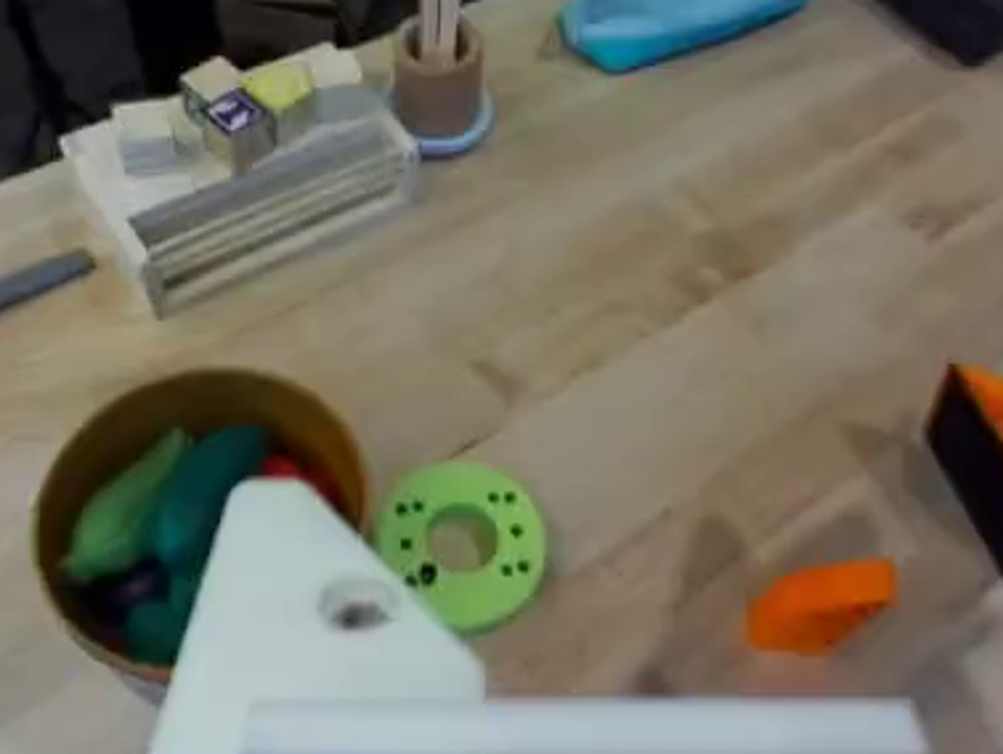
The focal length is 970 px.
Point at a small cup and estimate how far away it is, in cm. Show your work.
Location: (436, 83)
Endpoints: (394, 78), (481, 78)
Apparent size = 481 - 394 = 87 px
Real size ~ 5.7 cm
Depth = focal length * real size / apparent size = 970 * 5.7 / 87 = 63.6 cm
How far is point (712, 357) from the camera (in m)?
0.591
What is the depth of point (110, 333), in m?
0.562
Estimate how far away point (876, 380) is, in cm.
59.4
